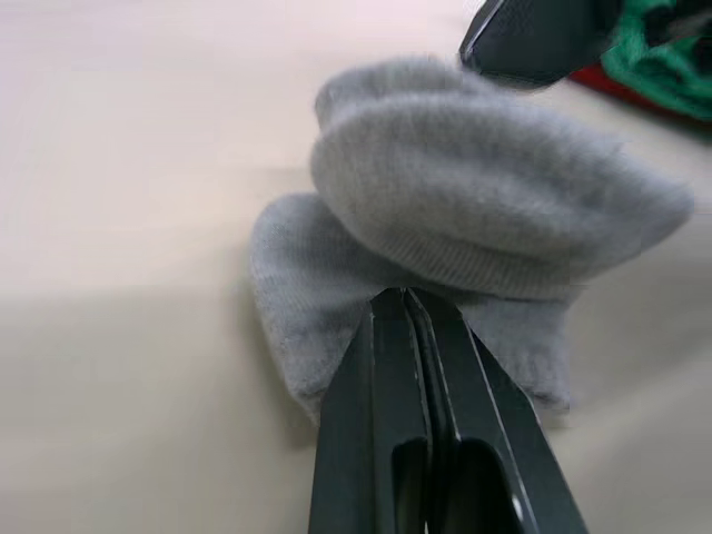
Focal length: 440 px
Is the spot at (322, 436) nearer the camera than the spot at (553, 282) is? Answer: yes
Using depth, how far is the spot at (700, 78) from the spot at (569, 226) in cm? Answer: 34.1 cm
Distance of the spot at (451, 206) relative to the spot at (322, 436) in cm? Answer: 4.5 cm or so.
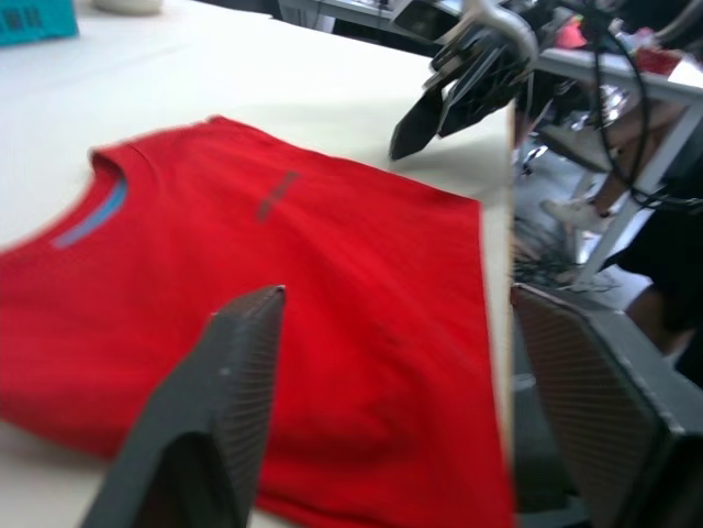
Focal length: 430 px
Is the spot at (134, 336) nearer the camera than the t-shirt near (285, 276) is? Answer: yes
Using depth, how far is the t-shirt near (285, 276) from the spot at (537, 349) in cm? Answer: 14.5 cm
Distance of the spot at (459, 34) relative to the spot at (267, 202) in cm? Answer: 18.7 cm or so.
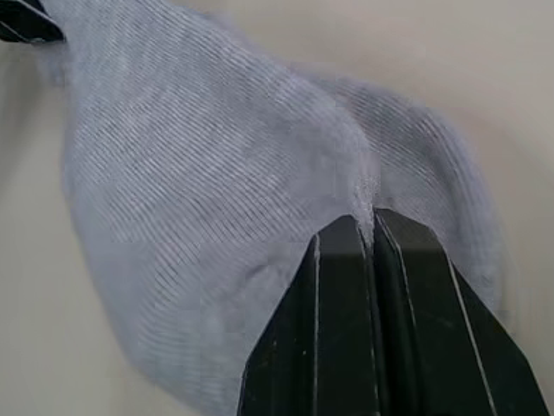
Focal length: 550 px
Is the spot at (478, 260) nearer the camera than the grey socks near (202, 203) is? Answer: yes
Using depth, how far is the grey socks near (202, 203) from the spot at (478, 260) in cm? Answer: 6.2 cm
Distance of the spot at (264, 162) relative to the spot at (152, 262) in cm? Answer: 3.4 cm or so.
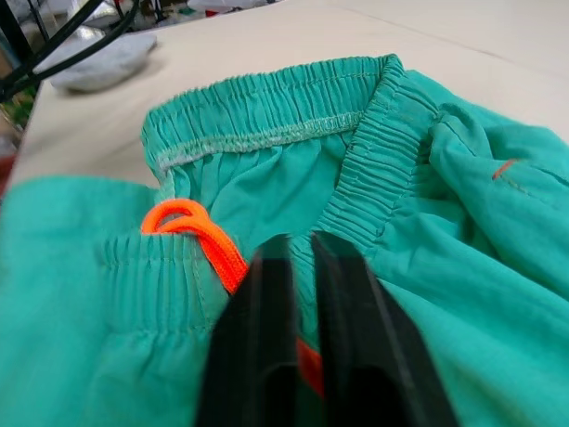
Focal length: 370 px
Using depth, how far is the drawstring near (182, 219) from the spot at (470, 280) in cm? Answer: 8.5 cm
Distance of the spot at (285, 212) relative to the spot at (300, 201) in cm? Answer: 0.7 cm or so.
